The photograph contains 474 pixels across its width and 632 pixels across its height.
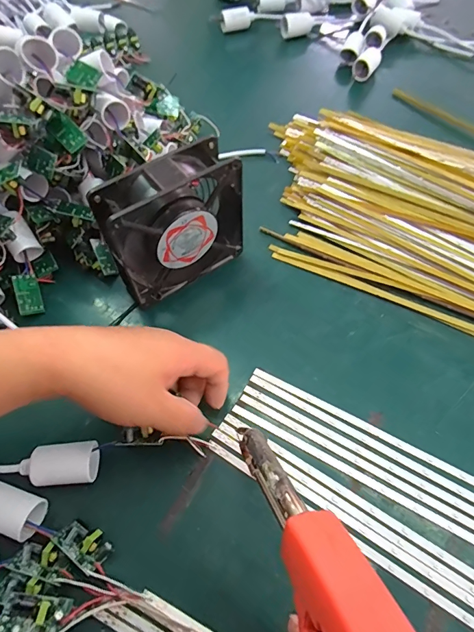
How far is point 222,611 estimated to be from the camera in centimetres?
26.3

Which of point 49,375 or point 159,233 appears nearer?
point 49,375

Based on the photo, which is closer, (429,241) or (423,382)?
(423,382)

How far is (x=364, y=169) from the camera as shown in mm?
436

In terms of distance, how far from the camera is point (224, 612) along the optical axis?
0.263m

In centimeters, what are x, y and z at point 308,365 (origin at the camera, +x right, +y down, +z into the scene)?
(6.3, 4.3, 35.4)

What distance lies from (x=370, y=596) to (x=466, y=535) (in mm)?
176

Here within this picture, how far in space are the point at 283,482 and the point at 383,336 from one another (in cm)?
19.3

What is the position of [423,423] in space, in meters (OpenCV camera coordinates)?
(0.151, 0.087, 0.325)

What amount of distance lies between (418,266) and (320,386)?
0.162 meters

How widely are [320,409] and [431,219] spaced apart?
231 mm

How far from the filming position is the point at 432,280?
1.280ft

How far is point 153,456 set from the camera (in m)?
0.315

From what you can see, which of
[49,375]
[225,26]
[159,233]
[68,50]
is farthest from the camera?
[225,26]

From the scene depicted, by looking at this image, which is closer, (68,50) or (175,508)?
(175,508)

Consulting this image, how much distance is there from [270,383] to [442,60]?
1.969 ft

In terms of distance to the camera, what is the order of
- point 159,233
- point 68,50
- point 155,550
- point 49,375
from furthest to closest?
1. point 68,50
2. point 159,233
3. point 155,550
4. point 49,375

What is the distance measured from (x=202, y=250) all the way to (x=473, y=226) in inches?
10.68

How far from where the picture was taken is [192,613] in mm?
262

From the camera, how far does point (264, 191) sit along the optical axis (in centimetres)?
46.2

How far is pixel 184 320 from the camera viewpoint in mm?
380

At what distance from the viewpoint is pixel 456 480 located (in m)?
0.302

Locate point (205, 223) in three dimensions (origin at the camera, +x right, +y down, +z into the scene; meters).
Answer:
(-0.027, -0.081, 0.349)
